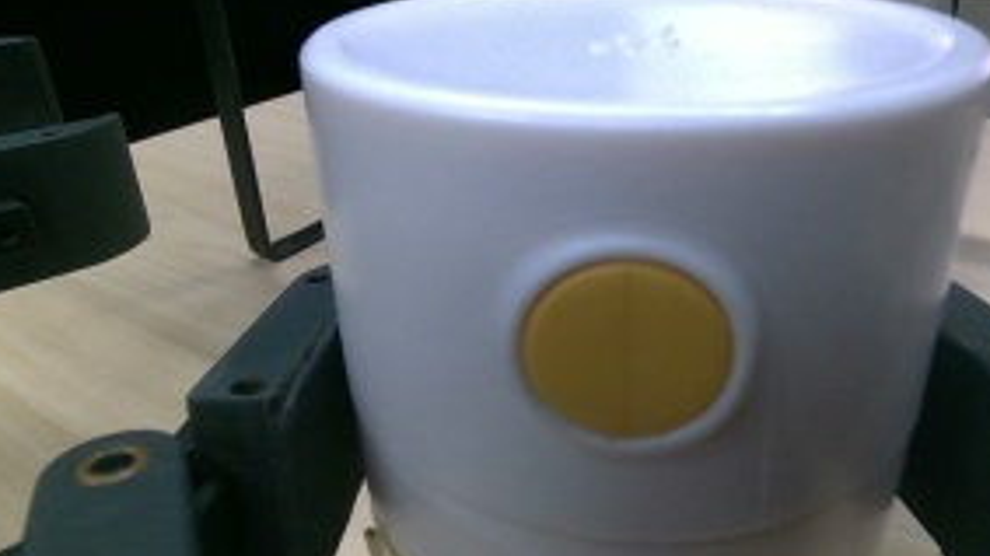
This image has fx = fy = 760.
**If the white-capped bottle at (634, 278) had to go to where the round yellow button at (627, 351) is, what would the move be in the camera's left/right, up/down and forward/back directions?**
left: 0.0 cm, then down: 0.5 cm, then forward: 0.2 cm

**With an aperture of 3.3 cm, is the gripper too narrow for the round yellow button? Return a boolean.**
false

